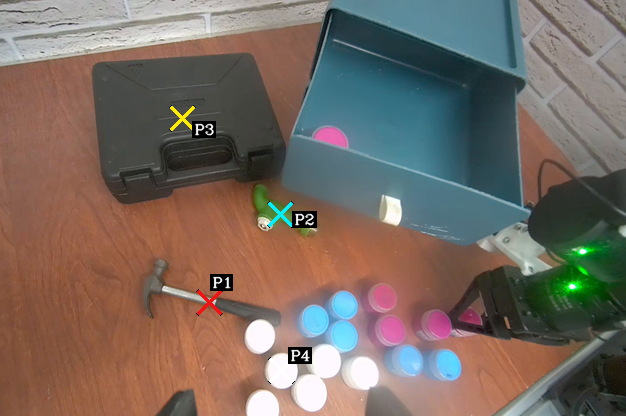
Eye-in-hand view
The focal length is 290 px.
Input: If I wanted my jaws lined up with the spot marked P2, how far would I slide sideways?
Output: 0.005 m to the left
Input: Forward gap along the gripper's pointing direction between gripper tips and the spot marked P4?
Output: about 0.155 m
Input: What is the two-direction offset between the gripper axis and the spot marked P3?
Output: 0.137 m to the left, then 0.046 m up
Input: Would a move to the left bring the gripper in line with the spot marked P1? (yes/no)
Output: yes
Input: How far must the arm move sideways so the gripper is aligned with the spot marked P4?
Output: 0.002 m to the left
